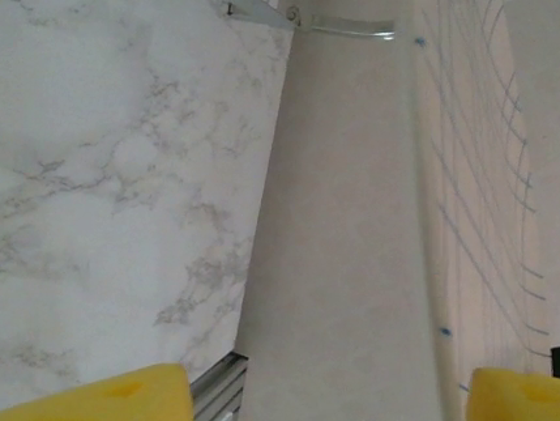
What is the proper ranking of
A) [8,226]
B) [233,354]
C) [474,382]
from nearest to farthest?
1. [474,382]
2. [8,226]
3. [233,354]

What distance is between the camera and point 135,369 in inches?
17.11

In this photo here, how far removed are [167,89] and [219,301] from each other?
25.3 cm

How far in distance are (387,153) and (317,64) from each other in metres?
0.13

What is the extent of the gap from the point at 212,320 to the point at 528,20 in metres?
0.45

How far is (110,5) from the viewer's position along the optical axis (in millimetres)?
298

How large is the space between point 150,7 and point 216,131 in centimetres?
13.3

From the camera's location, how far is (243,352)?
682 millimetres

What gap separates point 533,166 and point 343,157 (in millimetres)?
209

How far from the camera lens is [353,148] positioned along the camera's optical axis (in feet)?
1.95

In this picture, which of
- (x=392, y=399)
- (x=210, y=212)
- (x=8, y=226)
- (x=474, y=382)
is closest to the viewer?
(x=474, y=382)

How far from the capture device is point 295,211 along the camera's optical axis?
0.63 meters

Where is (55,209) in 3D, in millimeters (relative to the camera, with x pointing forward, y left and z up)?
(298, 126, 0)

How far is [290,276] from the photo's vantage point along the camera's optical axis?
64.4cm

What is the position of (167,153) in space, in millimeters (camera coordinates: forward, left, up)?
(387, 82, 41)

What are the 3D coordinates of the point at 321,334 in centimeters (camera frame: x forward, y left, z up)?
(63.8, -5.3, -15.6)

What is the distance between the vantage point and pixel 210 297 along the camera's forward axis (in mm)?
519

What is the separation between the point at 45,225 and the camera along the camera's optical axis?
11.54 inches

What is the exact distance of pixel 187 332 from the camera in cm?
49.2

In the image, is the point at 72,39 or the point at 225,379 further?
the point at 225,379

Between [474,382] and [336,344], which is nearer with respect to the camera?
[474,382]

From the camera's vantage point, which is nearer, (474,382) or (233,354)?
(474,382)

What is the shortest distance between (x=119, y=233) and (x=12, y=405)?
0.396 feet
